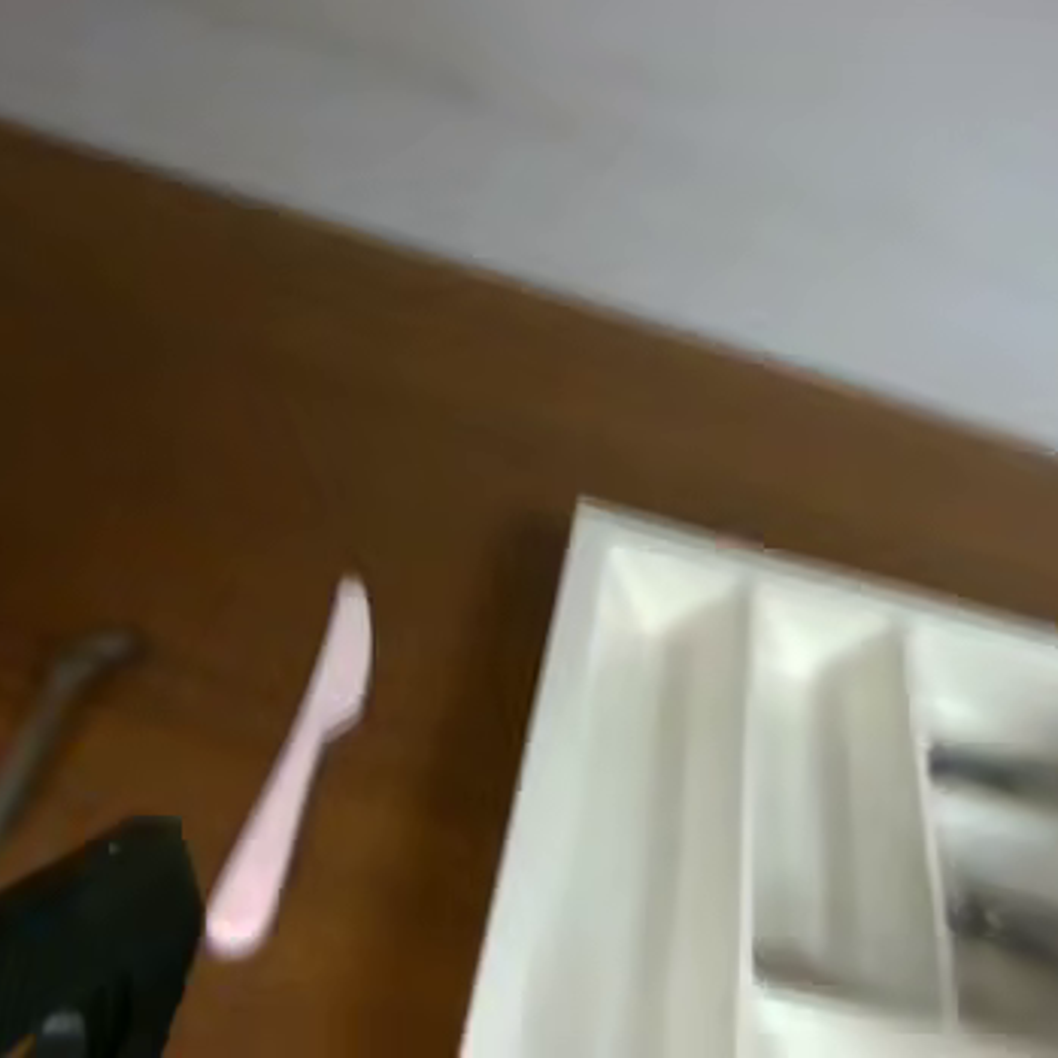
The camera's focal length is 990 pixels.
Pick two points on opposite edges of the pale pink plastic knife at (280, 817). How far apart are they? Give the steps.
Real span ≈ 16.4 cm
Opposite edges: (223, 956), (368, 605)
Apparent span = √((368 − 223)² + (956 − 605)²) = 380 px
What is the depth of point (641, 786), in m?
0.45
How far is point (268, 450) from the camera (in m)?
0.52
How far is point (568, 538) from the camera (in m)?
0.54
